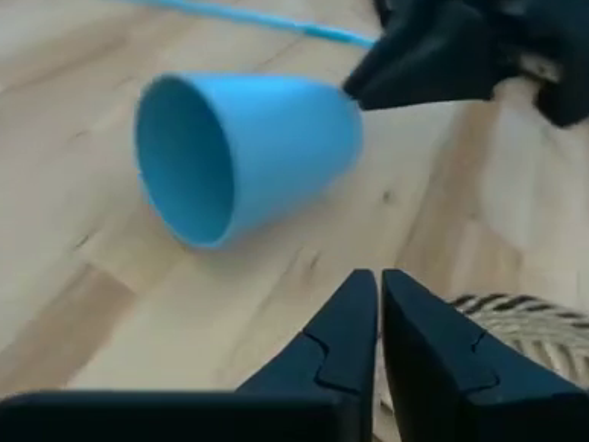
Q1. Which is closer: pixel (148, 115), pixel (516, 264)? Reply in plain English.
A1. Should be pixel (148, 115).

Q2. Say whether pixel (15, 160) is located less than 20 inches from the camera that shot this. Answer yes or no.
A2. Yes

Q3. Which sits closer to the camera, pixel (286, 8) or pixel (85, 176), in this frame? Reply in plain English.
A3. Pixel (85, 176) is closer.

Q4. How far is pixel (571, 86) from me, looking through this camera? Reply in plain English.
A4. 9.2 inches, roughly.

